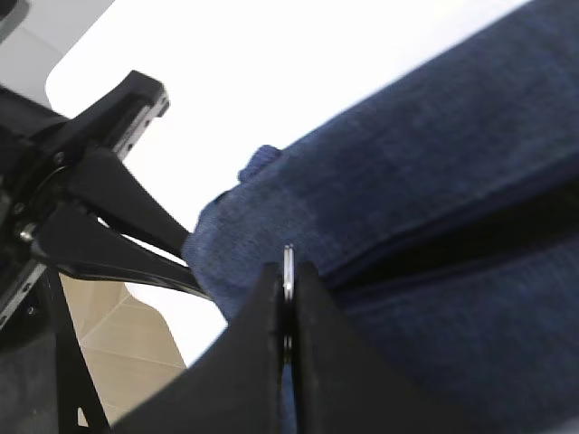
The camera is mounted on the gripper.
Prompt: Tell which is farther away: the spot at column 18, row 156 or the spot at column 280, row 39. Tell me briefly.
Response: Probably the spot at column 280, row 39.

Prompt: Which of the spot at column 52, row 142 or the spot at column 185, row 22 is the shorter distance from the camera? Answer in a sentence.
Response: Pretty sure it's the spot at column 52, row 142.

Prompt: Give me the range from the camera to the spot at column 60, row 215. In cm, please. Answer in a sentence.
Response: It's about 18.0 cm away.

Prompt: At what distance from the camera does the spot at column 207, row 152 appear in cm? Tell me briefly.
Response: Approximately 44.7 cm.

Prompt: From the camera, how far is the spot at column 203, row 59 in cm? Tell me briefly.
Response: About 49.6 cm from the camera.

